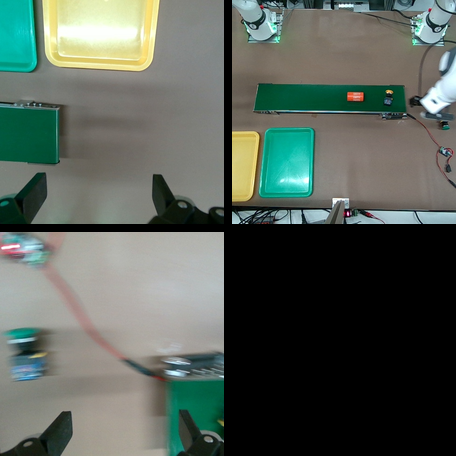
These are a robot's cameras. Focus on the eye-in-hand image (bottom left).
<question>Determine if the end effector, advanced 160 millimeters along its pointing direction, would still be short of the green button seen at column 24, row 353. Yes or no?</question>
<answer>no</answer>
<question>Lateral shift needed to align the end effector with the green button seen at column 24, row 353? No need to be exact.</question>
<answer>left 16 centimeters</answer>
